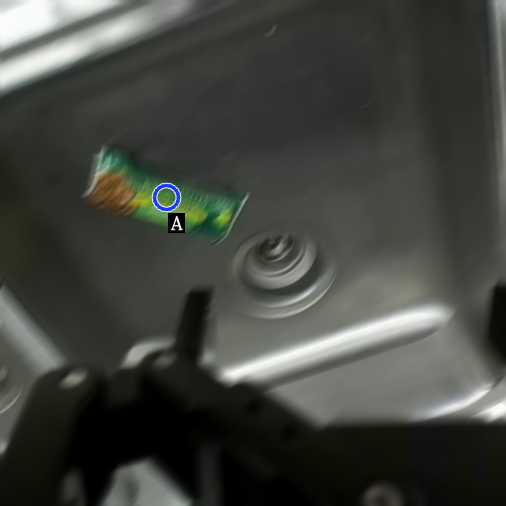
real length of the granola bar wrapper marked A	0.13 meters
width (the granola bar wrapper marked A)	0.04 meters
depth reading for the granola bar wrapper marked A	0.45 meters
